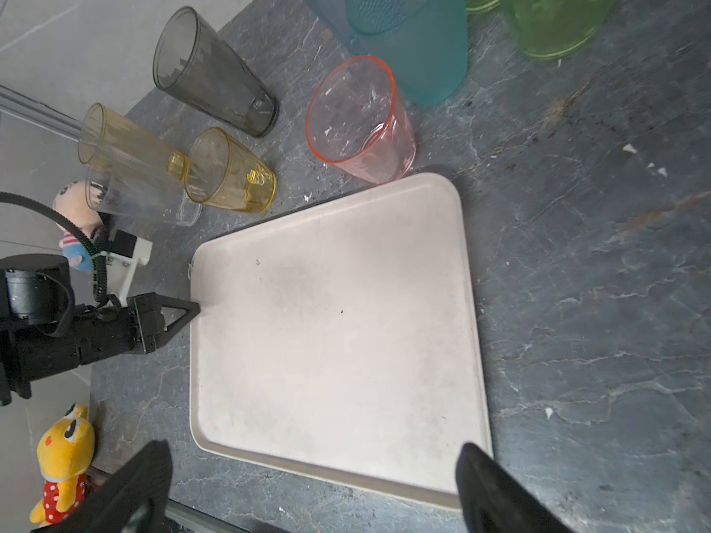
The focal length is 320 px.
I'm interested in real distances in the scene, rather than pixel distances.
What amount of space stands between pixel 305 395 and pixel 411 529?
0.485 ft

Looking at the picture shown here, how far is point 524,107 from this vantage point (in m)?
0.29

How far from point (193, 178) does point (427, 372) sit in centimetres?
33.3

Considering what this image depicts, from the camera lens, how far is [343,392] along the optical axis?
32.9 centimetres

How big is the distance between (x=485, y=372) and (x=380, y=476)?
0.440 feet

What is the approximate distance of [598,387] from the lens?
0.807ft

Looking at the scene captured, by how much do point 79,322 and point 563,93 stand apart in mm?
497

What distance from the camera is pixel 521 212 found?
0.927 feet

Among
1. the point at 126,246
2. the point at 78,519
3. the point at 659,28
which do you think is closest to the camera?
the point at 78,519

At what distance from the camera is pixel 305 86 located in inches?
16.42

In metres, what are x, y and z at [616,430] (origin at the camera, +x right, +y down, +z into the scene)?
(0.173, 0.104, 0.239)

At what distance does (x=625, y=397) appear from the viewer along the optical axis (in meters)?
0.24

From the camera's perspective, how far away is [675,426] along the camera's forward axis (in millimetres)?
228

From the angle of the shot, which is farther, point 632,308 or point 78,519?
point 632,308

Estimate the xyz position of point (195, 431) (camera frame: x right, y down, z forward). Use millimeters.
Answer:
(-223, 214, 412)

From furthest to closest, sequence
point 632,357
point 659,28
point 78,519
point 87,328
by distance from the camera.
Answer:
point 87,328
point 659,28
point 632,357
point 78,519

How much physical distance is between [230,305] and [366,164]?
0.891 ft

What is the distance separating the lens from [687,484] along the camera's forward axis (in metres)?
0.22

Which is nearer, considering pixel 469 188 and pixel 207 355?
pixel 469 188

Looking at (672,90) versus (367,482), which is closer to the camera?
(672,90)

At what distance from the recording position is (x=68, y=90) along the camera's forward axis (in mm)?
618

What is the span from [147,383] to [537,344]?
56.3 cm

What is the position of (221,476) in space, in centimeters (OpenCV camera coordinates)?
(-17.8, 26.0, 39.6)
